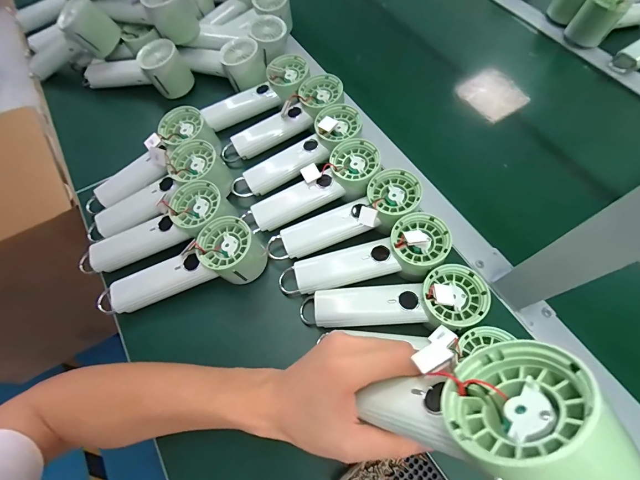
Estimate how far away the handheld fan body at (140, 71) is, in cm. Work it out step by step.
Endpoints: (89, 87), (179, 52)
Physical size ≈ 16.6 cm
Size in pixels = √((179 - 89)² + (87 - 52)²) = 97 px
Focal length ≈ 310 px
Depth = focal length × physical size / size in pixels = 310 × 16.6 / 97 = 53.1 cm
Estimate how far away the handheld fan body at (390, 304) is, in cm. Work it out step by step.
Endpoints: (310, 297), (491, 296)
Physical size ≈ 19.7 cm
Size in pixels = √((491 - 310)² + (297 - 296)²) = 181 px
Depth = focal length × physical size / size in pixels = 310 × 19.7 / 181 = 33.7 cm
